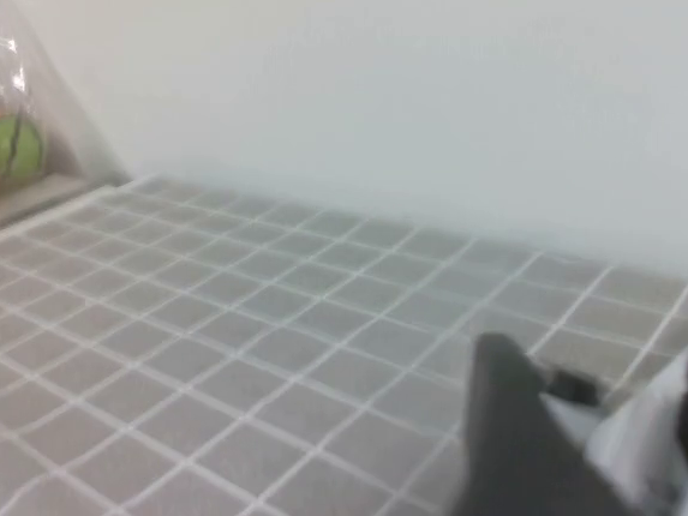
does the spot at pixel 629,99 sit further than 24 inches away from the lens
(yes/no)
no
From where this photo was taken, how far away is the spot at pixel 653,94? Use inches.
14.1 inches from the camera.
Depth reading at the spot at pixel 30,132? Use inches.
29.5 inches from the camera.
From the camera, how far is the spot at pixel 658,161? Use inches.
That's 14.7 inches.
how far is it the spot at pixel 665,161 to the spot at pixel 629,99
Use inches.
Roughly 1.4 inches.
How far does the camera sit from the spot at pixel 665,161? Use inches.
Maybe 14.6 inches.
distance the spot at pixel 653,94 and the spot at pixel 30,132
Use inches.
roughly 24.2 inches
